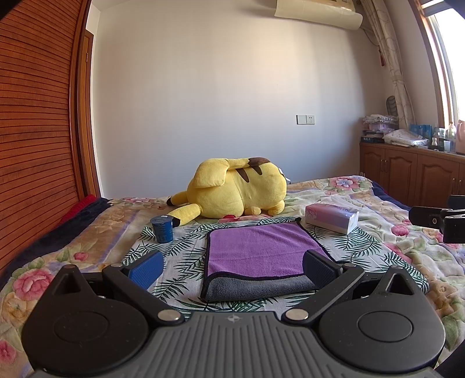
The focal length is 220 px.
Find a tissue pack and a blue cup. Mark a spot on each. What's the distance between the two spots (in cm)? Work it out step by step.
Tissue pack: at (331, 217), depth ≈ 59.5 cm
Blue cup: at (162, 228), depth ≈ 58.1 cm
Offset in the image plane ≈ 49.0 cm
Depth offset = 59.5 - 58.1 = 1.4 cm
Straight-line distance = √(offset in the image plane² + depth offset²) = √(49.0² + 1.4²) = 49.0 cm
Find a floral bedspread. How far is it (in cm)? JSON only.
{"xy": [87, 241], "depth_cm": 57.1}
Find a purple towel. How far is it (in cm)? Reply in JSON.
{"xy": [261, 247], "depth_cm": 53.9}
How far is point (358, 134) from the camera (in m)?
1.799
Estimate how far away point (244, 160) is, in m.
0.839
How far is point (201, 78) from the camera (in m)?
1.612
